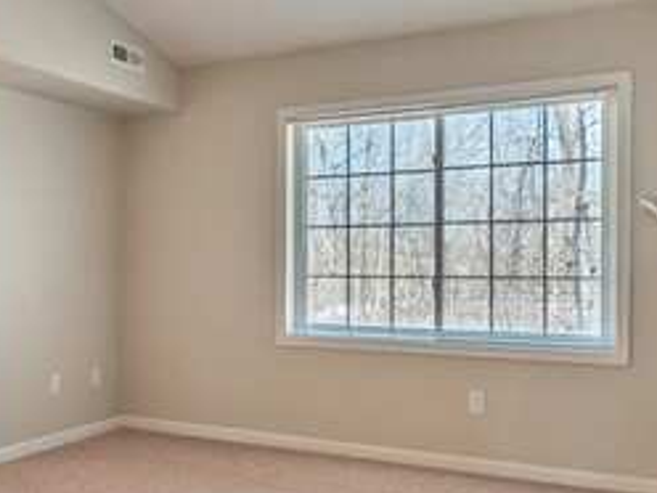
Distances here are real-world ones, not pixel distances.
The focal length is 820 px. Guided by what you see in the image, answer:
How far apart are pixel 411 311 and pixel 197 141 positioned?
5.98 ft

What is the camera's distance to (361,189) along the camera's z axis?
16.9 ft

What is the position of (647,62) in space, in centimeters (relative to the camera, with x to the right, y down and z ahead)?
(156, -91, 445)

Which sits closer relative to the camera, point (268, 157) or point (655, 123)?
point (655, 123)

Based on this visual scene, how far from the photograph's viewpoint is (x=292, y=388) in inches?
203

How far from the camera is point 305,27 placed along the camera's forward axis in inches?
194

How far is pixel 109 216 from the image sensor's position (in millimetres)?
5563

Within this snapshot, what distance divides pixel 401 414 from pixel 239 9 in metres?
2.53

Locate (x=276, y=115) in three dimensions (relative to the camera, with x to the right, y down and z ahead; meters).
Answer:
(-0.36, -0.83, 5.26)

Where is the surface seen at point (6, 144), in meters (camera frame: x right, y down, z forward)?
(-1.90, -0.60, 4.62)

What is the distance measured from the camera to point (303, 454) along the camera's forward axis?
5.00m

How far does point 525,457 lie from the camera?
4.58 metres

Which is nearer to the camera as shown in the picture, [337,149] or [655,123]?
[655,123]

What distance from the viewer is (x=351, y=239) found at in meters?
5.17

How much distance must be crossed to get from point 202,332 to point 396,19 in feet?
7.54

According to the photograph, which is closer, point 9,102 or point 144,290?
point 9,102

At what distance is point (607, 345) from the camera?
4.52 m

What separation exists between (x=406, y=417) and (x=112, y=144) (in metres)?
2.71

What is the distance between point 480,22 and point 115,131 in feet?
8.20

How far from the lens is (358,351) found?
5.00 metres

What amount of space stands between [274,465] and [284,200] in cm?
165
